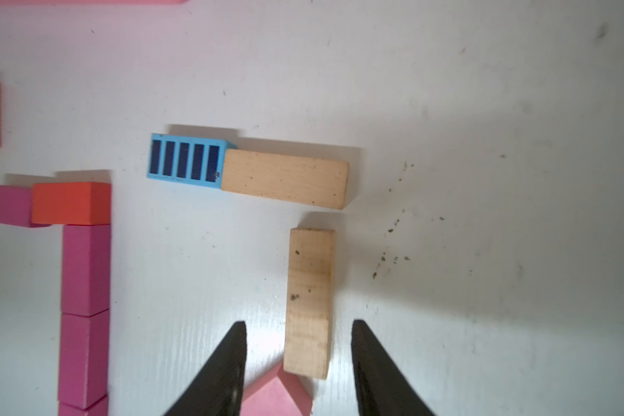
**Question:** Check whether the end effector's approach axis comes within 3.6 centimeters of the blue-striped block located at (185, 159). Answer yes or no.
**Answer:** no

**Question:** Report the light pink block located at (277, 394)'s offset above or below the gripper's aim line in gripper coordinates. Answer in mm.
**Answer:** down: 67 millimeters

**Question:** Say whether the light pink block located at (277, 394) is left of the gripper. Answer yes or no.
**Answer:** yes

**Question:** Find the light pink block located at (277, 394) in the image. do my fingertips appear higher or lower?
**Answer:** higher

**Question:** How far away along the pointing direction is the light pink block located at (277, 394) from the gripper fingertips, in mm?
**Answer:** about 14 millimeters

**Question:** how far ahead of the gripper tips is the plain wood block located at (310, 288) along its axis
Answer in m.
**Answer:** about 0.033 meters

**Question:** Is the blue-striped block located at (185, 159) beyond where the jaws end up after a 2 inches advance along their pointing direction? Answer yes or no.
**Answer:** yes

